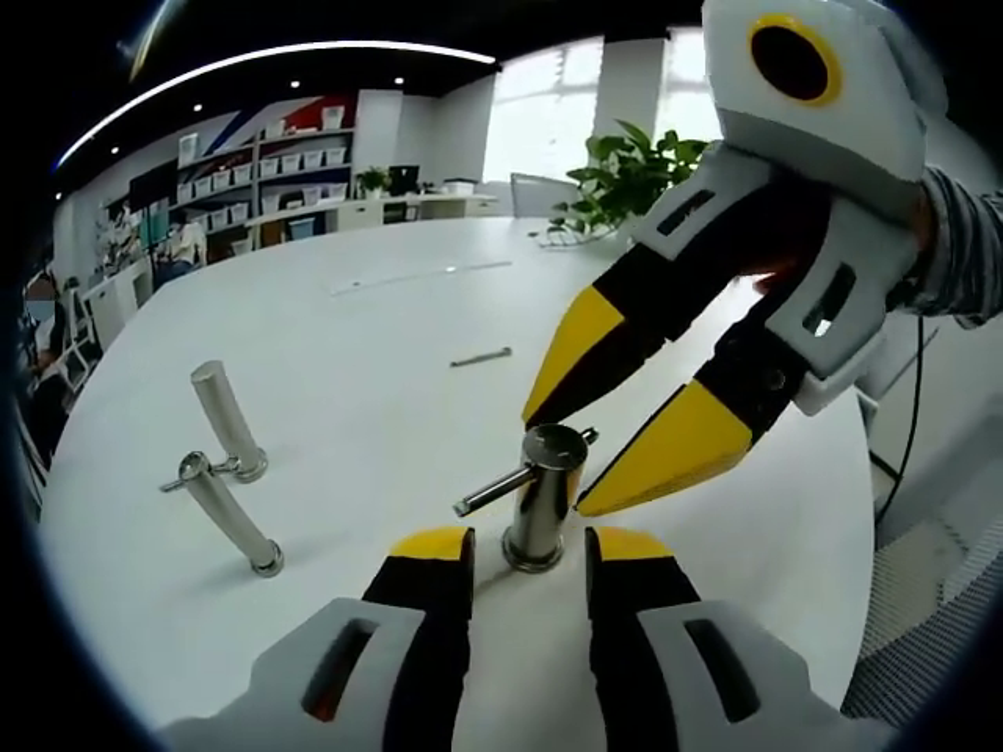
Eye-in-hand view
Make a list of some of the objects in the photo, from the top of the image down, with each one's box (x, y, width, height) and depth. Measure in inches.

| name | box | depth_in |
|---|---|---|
| green potted plant | [547, 121, 161, 120] | 25.5 |
| white storage bin | [324, 147, 22, 19] | 132.5 |
| white storage bin | [302, 150, 21, 19] | 123.7 |
| white storage bin | [282, 154, 20, 20] | 117.0 |
| green potted plant | [357, 166, 33, 33] | 98.1 |
| black computer monitor | [389, 166, 31, 30] | 116.3 |
| metal cylindrical post | [503, 425, 85, 148] | 3.7 |

